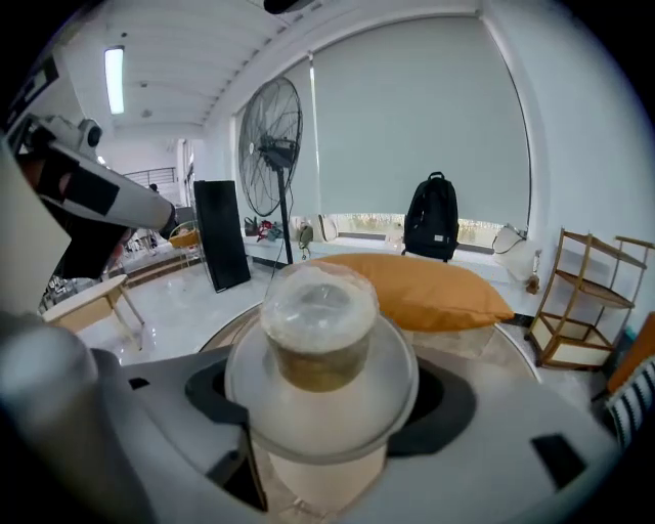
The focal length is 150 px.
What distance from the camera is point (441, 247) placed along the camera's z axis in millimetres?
766

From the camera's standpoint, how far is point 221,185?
1094 millimetres

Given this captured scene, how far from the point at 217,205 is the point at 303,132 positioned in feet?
3.420

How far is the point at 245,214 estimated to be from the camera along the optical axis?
2021 millimetres

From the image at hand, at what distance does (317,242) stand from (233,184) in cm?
92.4

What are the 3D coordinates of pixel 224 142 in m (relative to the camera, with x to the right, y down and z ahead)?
(-1.562, -1.858, 1.734)

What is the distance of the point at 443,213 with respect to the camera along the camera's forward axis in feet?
2.413

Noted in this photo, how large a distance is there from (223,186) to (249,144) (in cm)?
54.8

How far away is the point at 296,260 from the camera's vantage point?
151.3 cm

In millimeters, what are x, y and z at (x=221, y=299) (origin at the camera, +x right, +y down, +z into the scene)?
(-920, 299, 1180)

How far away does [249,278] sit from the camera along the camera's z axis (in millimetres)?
1495

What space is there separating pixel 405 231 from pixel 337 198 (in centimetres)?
64.7

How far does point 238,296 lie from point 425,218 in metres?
1.508

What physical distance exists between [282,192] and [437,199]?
894mm

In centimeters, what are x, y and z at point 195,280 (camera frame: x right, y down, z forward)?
(-159.5, 19.3, 154.8)

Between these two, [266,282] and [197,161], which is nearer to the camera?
[266,282]

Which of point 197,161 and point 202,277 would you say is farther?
point 197,161

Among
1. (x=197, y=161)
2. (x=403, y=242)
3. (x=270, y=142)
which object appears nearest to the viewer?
(x=270, y=142)

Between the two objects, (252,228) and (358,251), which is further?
(252,228)

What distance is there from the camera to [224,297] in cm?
121.1

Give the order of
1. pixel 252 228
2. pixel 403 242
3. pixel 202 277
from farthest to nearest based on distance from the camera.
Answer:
pixel 252 228
pixel 202 277
pixel 403 242

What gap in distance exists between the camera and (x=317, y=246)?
4.278 ft

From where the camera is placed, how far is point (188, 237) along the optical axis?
4.869ft
